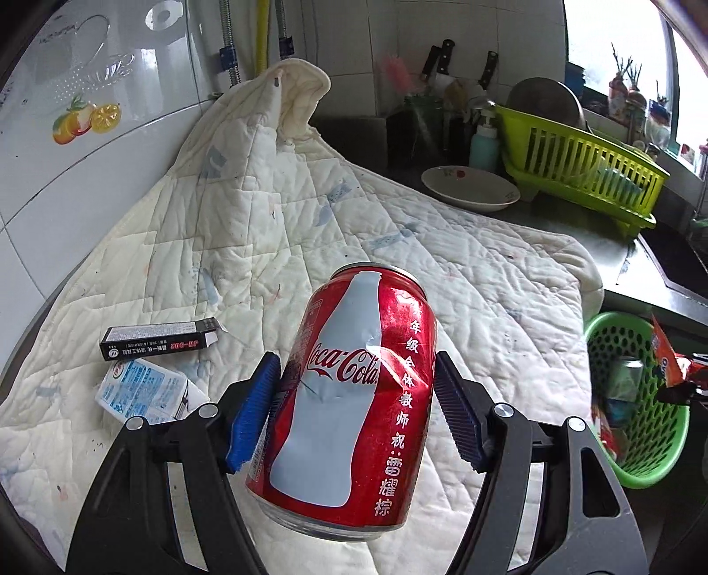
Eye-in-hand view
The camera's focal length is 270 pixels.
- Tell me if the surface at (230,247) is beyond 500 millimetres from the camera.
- No
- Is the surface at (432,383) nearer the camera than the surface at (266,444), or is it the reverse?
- The surface at (266,444)
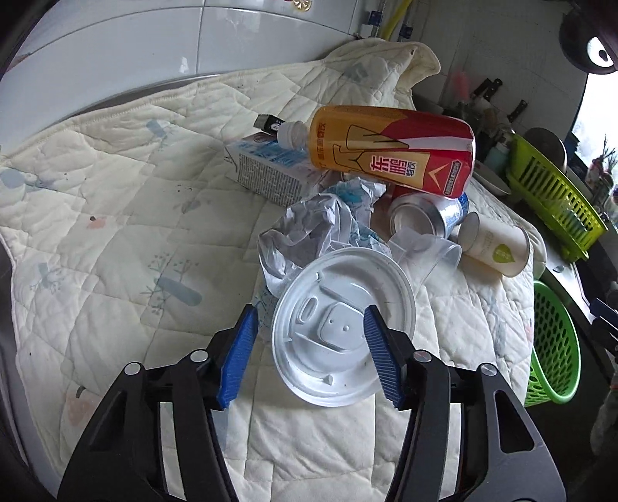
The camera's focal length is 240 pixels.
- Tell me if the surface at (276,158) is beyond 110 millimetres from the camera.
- Yes
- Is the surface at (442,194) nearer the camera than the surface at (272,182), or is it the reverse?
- The surface at (442,194)
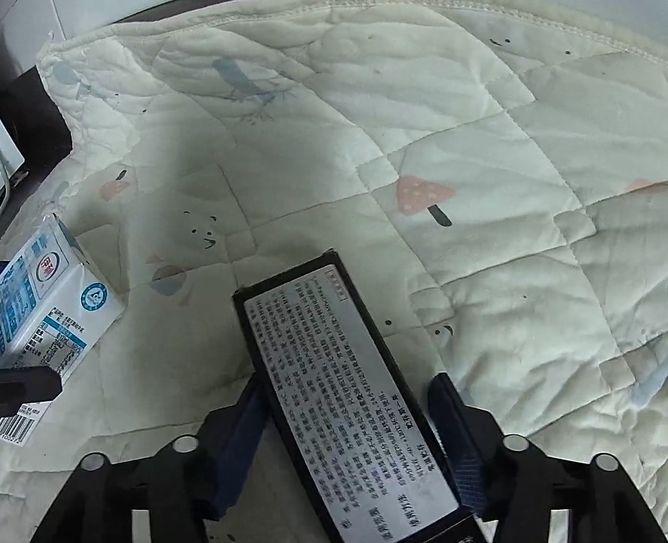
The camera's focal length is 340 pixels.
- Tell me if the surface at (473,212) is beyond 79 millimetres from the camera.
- Yes
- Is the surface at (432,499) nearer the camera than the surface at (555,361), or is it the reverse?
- The surface at (432,499)
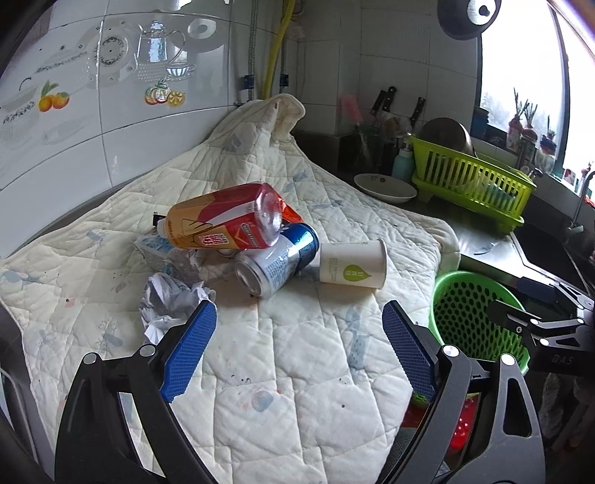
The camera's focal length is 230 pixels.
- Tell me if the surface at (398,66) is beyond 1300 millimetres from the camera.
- No
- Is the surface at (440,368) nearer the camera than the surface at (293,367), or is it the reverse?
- The surface at (440,368)
